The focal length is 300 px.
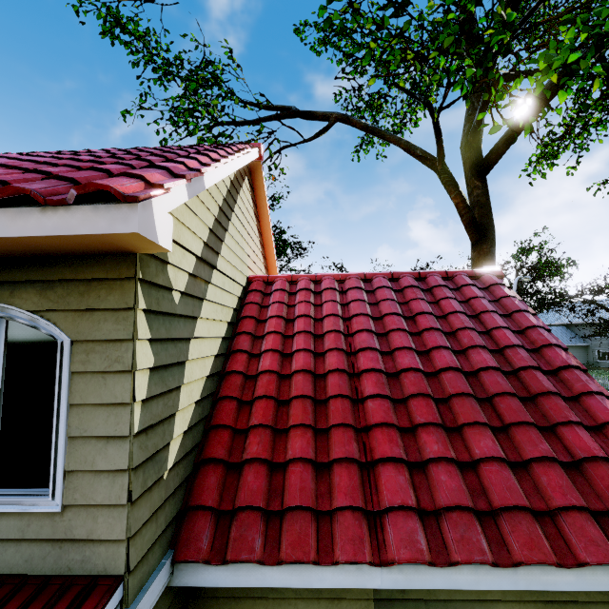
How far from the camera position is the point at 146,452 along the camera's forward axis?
255cm

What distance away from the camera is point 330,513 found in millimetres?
3086

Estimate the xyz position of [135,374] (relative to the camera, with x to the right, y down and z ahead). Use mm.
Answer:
(-1359, 563, 2449)

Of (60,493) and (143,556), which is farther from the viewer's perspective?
(143,556)

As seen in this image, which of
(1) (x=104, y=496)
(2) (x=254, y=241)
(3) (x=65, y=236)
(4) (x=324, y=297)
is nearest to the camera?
(3) (x=65, y=236)

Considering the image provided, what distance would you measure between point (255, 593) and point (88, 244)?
3806 mm

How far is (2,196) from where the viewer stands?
2146 mm

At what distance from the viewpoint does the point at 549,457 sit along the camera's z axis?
131 inches

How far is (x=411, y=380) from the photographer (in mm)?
4223

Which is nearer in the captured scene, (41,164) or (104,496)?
(104,496)

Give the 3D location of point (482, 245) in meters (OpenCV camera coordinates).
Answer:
(7.04, -2.31, 12.02)

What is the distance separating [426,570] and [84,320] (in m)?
3.70

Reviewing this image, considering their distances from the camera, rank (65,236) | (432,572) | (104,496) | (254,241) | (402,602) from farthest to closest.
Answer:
(254,241), (402,602), (432,572), (104,496), (65,236)

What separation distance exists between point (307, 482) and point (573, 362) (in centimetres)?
410

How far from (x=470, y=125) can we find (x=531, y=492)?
14027 millimetres

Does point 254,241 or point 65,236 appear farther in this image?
point 254,241

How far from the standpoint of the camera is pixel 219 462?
11.4 feet

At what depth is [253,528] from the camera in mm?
2939

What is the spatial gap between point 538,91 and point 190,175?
740cm

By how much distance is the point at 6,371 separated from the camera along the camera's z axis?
252cm

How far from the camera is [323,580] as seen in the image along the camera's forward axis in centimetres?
279

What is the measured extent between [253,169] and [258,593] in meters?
7.31

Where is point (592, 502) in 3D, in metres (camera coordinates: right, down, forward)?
(2.88, 1.99, 3.05)
